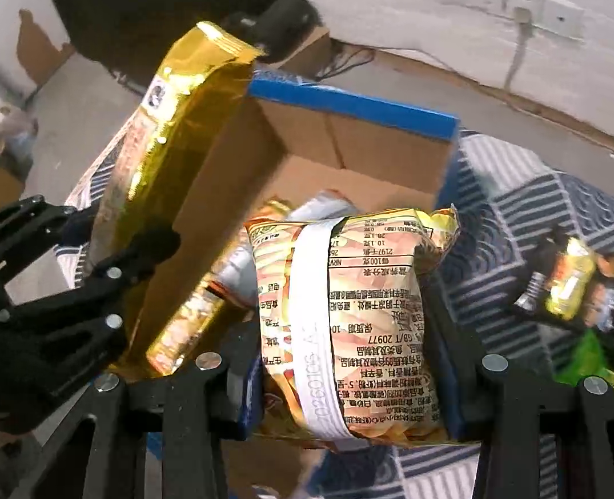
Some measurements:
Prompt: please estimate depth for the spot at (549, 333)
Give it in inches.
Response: Roughly 9.5 inches from the viewpoint.

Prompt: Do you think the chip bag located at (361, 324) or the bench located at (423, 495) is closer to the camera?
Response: Should be the chip bag.

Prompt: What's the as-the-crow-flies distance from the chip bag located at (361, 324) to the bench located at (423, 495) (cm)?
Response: It comes to 23.4 centimeters.

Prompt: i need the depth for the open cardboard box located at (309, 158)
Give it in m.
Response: It's roughly 0.388 meters from the lens.

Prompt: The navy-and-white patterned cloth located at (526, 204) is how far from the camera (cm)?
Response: Maybe 27.5 centimeters.

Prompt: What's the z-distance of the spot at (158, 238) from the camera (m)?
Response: That's 0.174 meters.

